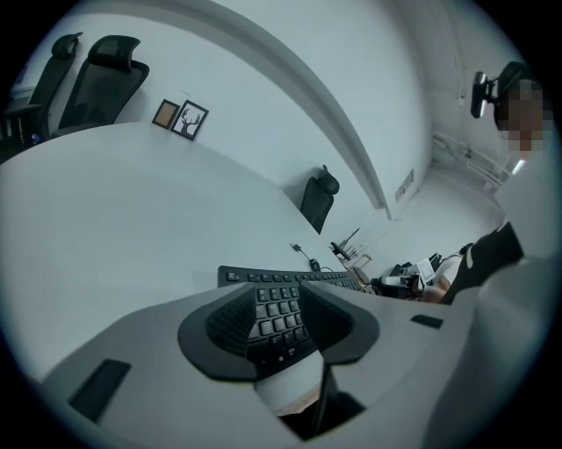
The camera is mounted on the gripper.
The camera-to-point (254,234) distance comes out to 300 millimetres.
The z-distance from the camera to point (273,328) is 129 millimetres.
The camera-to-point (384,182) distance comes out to 1328 millimetres.
